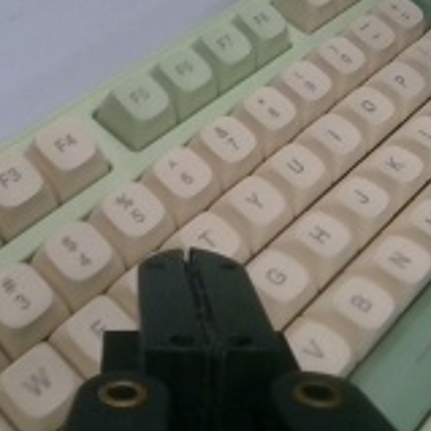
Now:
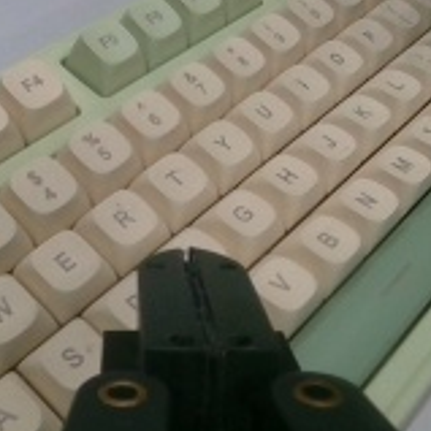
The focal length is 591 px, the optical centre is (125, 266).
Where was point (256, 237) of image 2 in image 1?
[289, 301]
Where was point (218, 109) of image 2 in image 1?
[248, 165]
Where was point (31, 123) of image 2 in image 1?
[64, 184]
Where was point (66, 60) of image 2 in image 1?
[97, 113]
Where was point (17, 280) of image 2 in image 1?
[55, 349]
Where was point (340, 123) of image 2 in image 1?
[371, 176]
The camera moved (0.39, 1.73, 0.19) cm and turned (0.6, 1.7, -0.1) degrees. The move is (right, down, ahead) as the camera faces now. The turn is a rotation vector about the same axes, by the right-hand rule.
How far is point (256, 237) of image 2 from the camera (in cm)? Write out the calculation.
Same point in image 1: (289, 301)
Lens distortion: small
Corrected for the turn = (289, 301) rotated by (-0.6, -1.7, 0.1) degrees = (270, 307)
Shift in y = 307 − 237 = 70 px
Pixels from centre = 307 − 266 = 41 px
Depth = (focal length × move down − pixels from centre × move ahead) / shift = (591 × 1.73 − 41 × 0.19) / 70 = (1022.43 − 7.79) / 70 = 1014.64 / 70 = 14.5 cm
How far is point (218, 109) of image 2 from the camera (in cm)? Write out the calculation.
Same point in image 1: (248, 165)
Lens distortion: small
Corrected for the turn = (248, 165) rotated by (-0.6, -1.7, 0.1) degrees = (230, 172)
Shift in y = 172 − 109 = 63 px
Pixels from centre = 172 − 266 = -94 px
Depth = (focal length × move down − pixels from centre × move ahead) / shift = (591 × 1.73 − (-94) × 0.19) / 63 = (1022.43 − (-17.86)) / 63 = 1040.29 / 63 = 16.5 cm
